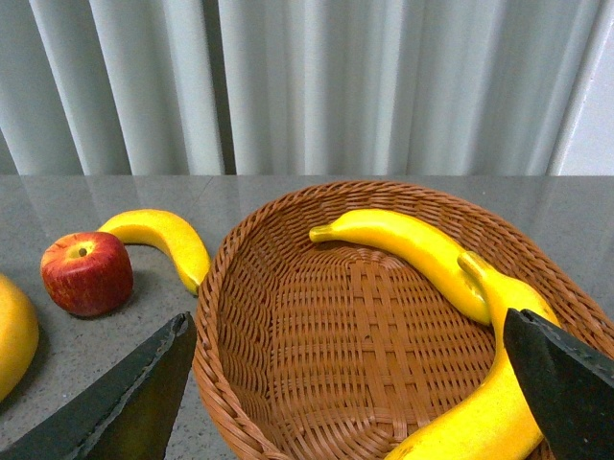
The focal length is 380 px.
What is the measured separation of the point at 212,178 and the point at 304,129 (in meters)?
0.168

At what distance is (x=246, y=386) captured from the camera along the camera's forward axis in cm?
23.3

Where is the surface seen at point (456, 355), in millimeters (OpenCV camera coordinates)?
(110, 90, 282)

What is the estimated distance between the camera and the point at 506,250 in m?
0.325

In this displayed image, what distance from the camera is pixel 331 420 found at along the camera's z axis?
0.775 feet

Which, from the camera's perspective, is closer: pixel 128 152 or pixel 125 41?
pixel 125 41

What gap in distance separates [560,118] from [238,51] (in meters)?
0.505

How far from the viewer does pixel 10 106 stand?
589 millimetres

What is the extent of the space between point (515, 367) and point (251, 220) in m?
0.282

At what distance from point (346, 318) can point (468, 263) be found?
0.105m

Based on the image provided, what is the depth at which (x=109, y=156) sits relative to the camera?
0.644 meters

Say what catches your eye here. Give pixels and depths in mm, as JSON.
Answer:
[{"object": "banana", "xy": [164, 241], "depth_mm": 390}, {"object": "loose apple", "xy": [87, 273], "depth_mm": 307}]

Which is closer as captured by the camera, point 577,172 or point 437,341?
point 437,341

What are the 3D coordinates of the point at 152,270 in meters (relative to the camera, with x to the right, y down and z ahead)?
(-0.162, 0.038, 0.395)

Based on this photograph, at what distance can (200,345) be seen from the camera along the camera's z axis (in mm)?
218

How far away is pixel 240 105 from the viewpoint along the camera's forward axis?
0.582m

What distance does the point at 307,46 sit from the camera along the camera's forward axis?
0.535 meters

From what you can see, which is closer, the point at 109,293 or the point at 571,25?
the point at 109,293
